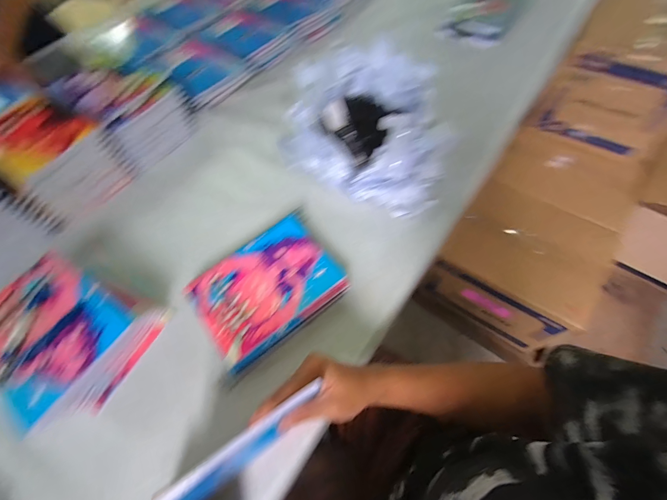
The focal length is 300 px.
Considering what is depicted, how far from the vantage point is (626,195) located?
923 millimetres

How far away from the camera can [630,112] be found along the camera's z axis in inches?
33.65

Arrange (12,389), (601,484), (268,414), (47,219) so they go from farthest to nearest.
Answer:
(47,219) > (12,389) > (268,414) > (601,484)

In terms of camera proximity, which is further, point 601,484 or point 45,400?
point 45,400

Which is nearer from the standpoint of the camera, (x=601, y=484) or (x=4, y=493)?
(x=601, y=484)

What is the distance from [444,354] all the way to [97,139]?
1132mm

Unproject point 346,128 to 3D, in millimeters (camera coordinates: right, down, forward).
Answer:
(25, -235, 577)

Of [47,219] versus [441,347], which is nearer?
[47,219]

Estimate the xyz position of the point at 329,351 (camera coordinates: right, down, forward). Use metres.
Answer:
(-0.006, 0.145, 0.423)

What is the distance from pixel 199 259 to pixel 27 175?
11.82 inches

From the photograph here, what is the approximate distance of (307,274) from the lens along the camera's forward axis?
44.6 cm

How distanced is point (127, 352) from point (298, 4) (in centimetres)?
94.8

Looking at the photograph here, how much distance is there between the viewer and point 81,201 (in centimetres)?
55.6

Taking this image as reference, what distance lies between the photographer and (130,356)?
41.9 cm

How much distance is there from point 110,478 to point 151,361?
14.2cm

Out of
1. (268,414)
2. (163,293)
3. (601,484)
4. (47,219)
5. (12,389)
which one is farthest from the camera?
(47,219)

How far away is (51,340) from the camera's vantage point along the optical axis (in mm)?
368

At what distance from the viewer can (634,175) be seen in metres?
0.910

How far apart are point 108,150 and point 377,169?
496 mm

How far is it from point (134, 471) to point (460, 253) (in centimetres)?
87.7

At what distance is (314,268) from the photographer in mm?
450

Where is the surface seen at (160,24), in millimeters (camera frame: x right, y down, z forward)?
(-466, -609, 801)

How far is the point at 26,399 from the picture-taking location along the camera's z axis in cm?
33.0
